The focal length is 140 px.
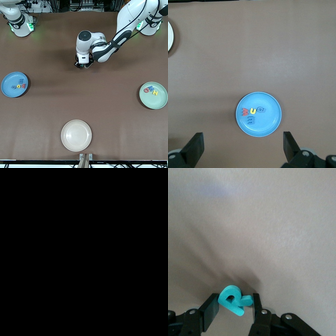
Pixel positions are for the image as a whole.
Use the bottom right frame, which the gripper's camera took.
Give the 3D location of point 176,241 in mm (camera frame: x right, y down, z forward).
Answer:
(-76, -11, 131)

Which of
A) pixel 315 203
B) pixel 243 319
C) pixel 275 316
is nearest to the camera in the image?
pixel 275 316

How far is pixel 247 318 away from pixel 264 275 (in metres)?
0.057

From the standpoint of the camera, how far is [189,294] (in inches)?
5.72

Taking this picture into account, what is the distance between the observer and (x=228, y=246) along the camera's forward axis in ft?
0.455

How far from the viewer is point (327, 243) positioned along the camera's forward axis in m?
0.151

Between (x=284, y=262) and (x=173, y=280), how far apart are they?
0.122 metres

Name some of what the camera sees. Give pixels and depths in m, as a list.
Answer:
- teal letter [232, 300]: 0.147 m

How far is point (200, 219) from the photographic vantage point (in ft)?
0.425

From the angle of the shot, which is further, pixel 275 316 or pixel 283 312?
pixel 283 312

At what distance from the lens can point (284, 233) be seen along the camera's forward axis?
0.142m

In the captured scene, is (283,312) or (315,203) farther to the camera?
(283,312)

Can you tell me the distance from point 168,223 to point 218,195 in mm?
56

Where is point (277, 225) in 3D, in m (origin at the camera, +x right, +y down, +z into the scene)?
(0.025, -0.027, 0.140)

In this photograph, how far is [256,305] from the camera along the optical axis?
0.131 metres

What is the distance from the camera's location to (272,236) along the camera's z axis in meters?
0.142

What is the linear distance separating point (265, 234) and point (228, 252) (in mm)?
42

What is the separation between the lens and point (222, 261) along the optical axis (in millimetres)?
141
